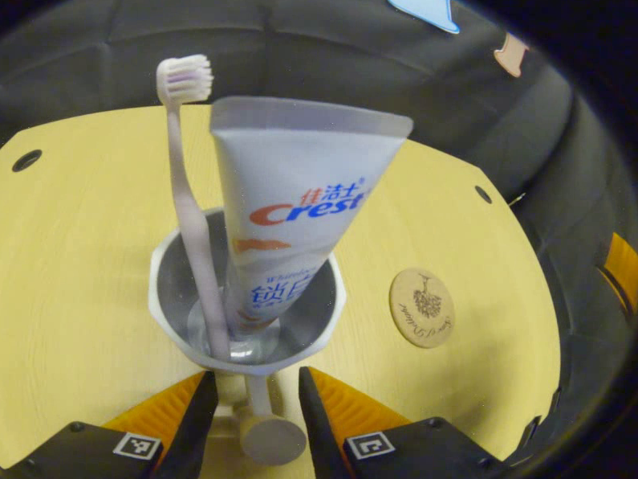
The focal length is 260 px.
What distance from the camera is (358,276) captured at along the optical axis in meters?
0.246

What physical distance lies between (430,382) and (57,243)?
0.418m

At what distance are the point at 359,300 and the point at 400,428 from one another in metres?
0.168

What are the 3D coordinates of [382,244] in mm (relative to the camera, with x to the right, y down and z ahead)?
(72, 5, 283)

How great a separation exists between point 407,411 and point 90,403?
0.916 feet

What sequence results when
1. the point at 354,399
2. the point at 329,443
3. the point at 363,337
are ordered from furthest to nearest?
the point at 363,337
the point at 354,399
the point at 329,443

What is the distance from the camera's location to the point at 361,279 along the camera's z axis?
24.5cm

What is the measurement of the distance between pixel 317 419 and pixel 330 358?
111 millimetres

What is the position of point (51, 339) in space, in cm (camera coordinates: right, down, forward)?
(-21.1, 9.0, 10.5)

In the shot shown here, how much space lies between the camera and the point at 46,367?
87 millimetres

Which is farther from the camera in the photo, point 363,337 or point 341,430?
point 363,337

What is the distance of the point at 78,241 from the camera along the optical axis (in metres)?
0.164

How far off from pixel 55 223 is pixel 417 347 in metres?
0.405

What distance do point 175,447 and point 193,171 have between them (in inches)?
11.20

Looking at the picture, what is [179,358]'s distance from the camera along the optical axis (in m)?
0.148

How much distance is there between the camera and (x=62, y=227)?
162 mm

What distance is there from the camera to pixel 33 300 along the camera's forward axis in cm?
11.3

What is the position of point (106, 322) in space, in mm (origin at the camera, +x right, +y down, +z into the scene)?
(-161, 72, 137)

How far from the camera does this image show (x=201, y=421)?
7.7 cm

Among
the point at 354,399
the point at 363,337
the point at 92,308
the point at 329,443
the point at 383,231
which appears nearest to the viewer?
the point at 329,443

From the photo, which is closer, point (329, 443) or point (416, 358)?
point (329, 443)

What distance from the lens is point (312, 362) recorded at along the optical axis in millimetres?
181

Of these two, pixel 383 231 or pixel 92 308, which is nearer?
pixel 92 308
